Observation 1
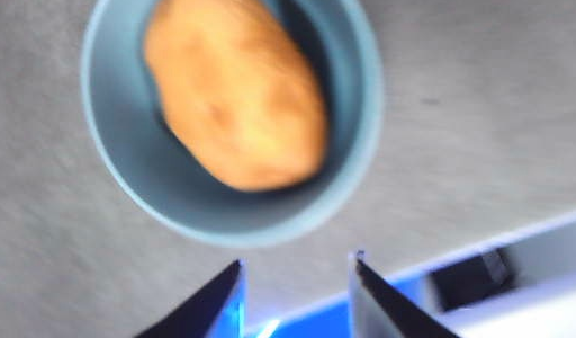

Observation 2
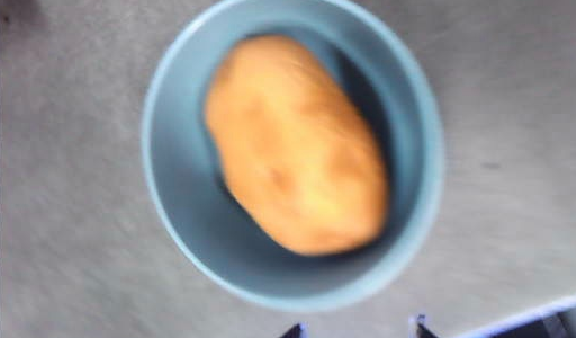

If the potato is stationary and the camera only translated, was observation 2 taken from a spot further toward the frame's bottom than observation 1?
no

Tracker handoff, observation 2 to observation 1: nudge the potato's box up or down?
up

